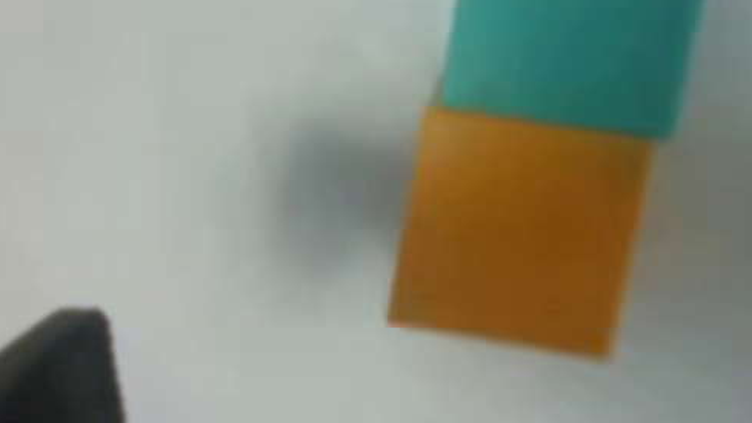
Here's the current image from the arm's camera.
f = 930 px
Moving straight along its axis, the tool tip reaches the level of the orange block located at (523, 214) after 3.5 cm.
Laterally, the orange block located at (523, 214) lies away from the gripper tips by 1.2 cm right.
